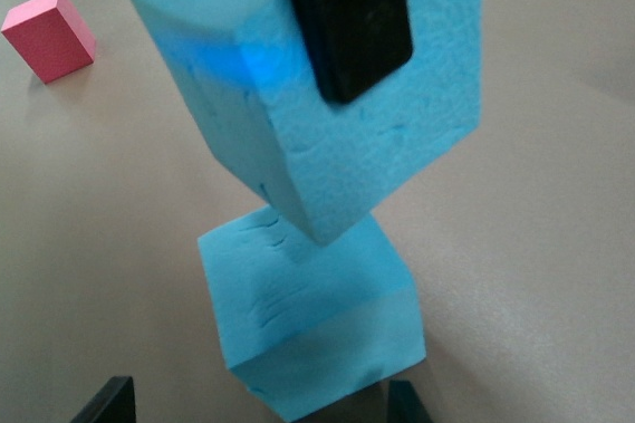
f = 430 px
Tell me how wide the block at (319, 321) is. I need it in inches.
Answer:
~2.5 inches.
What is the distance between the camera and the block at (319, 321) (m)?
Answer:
~0.132 metres.
